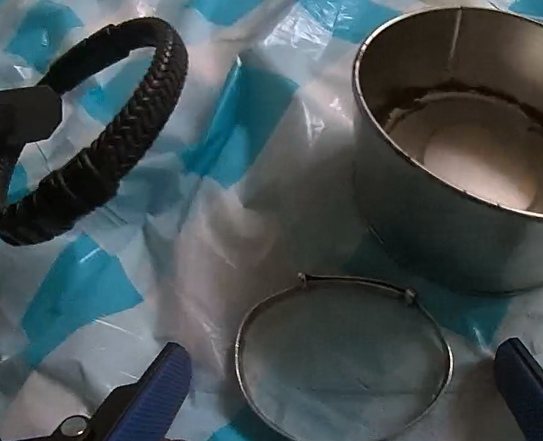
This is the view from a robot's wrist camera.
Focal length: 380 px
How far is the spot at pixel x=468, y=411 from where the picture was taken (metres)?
0.09 metres
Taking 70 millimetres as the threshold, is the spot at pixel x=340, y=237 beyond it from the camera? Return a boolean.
true
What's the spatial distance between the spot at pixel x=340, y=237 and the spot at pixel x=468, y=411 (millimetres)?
71 millimetres
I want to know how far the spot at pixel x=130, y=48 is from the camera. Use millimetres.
107 millimetres
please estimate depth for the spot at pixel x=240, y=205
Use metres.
0.14 metres
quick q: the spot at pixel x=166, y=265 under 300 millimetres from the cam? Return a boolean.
true
